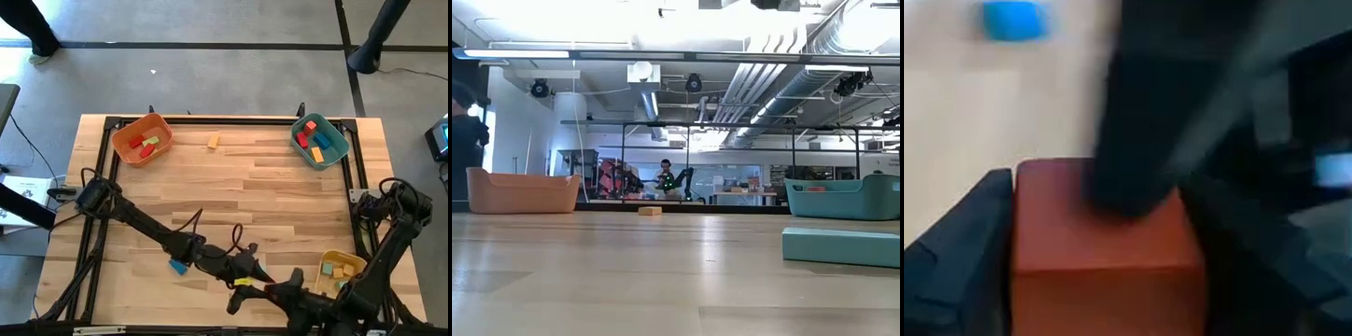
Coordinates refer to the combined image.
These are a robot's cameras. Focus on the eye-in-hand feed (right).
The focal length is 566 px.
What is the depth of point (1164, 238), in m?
0.09
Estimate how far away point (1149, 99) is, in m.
0.10
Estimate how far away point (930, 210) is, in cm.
33.0
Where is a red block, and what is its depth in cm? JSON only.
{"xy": [1103, 286], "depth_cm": 8.3}
